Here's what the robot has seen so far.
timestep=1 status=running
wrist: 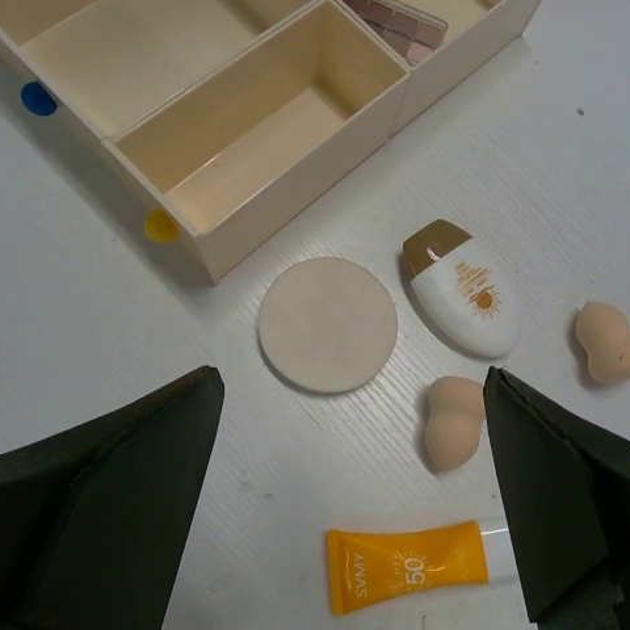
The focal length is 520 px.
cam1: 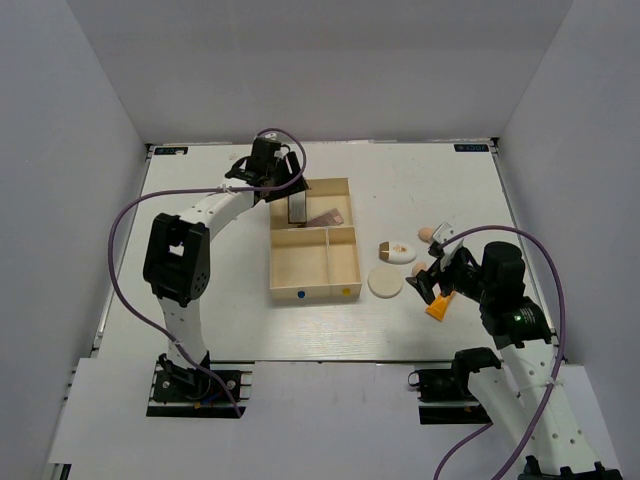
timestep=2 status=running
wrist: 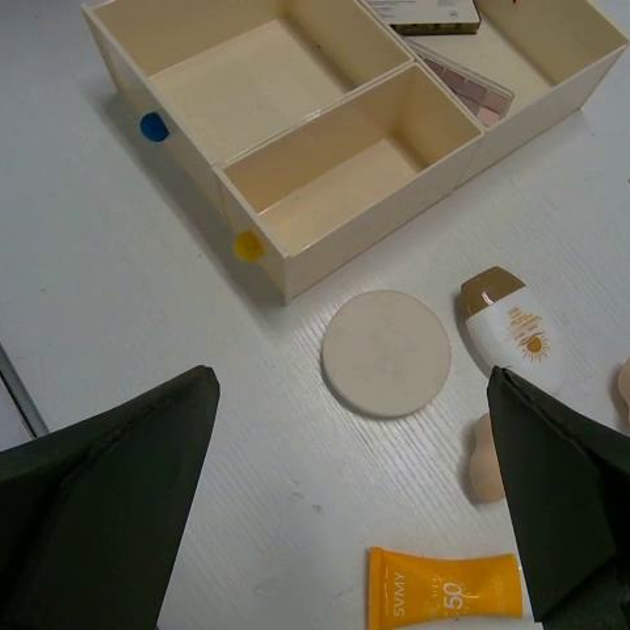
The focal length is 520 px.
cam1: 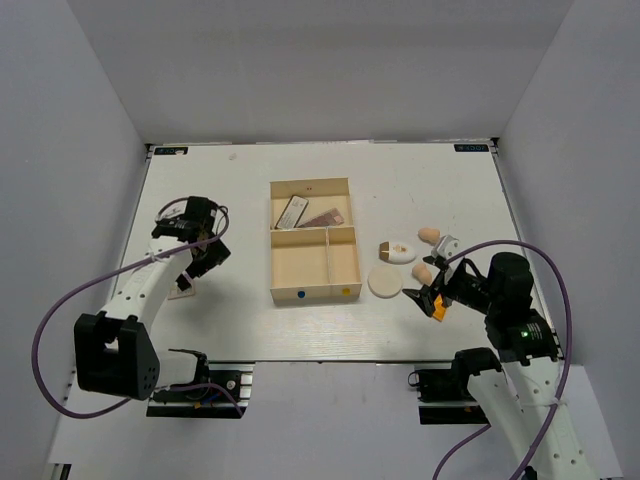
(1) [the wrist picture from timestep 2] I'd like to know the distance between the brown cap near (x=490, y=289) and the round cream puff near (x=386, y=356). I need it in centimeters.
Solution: A string stretched from the brown cap near (x=490, y=289) to the round cream puff near (x=386, y=356) would measure 8.8 centimeters.
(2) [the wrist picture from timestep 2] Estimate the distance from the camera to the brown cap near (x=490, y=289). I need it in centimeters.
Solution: The brown cap near (x=490, y=289) has a depth from the camera of 36.4 centimeters.
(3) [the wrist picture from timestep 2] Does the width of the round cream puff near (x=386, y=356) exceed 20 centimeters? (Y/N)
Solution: N.
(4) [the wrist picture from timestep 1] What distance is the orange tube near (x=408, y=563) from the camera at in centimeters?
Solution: The scene depth at the orange tube near (x=408, y=563) is 28.2 centimeters.
